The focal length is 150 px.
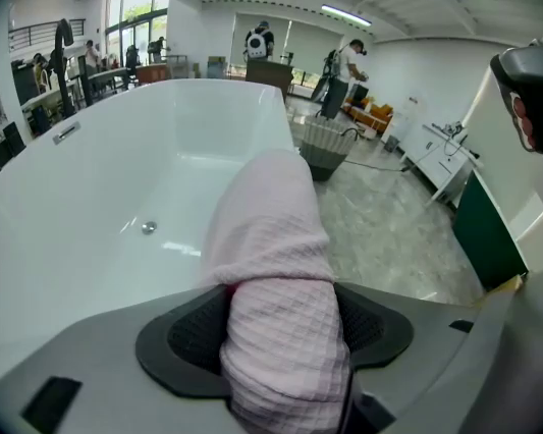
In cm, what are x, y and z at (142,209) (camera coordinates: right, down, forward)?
(-59.7, -3.0, 59.5)

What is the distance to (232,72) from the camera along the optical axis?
3.888 meters

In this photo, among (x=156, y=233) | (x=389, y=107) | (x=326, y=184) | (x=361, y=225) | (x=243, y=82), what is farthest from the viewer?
(x=389, y=107)

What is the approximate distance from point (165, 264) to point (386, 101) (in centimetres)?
509.4

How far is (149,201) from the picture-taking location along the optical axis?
629 millimetres

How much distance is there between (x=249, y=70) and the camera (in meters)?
1.182

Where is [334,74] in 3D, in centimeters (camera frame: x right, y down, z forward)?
(91.3, -207.7, 164.4)

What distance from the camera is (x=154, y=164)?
0.674 m

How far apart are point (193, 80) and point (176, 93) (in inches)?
4.78

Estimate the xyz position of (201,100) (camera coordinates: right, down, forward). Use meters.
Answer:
(-0.417, -0.678, 0.724)

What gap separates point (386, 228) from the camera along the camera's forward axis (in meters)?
0.963

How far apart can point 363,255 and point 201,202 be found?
90.1 cm

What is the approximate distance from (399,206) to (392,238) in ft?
1.715

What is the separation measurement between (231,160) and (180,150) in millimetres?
339

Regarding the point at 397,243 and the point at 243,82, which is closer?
the point at 243,82

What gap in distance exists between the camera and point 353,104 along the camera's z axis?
3569 millimetres

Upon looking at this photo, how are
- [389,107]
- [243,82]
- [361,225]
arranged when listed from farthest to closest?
[389,107], [361,225], [243,82]

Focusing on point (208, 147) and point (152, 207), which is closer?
point (152, 207)

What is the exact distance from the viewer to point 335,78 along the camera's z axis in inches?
65.94

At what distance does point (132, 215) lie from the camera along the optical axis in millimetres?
554

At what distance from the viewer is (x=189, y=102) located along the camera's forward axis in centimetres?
72.0

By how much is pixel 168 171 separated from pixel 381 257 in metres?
1.344
